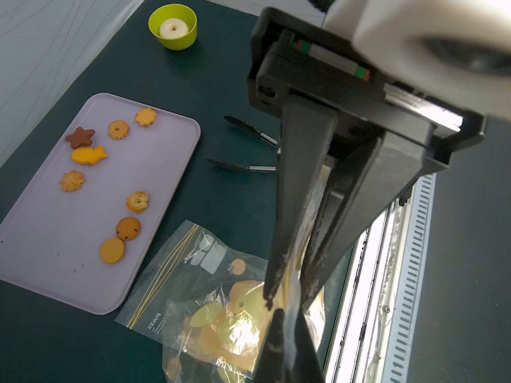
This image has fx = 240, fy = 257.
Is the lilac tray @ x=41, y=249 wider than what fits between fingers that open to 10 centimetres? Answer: Yes
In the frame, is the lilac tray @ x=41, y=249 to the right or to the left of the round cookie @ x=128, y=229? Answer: Left
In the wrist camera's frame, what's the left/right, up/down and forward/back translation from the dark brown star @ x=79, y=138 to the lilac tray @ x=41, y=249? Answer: Left 1.8 centimetres, down 20.1 centimetres, back 6.1 centimetres
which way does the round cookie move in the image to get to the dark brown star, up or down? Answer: Up
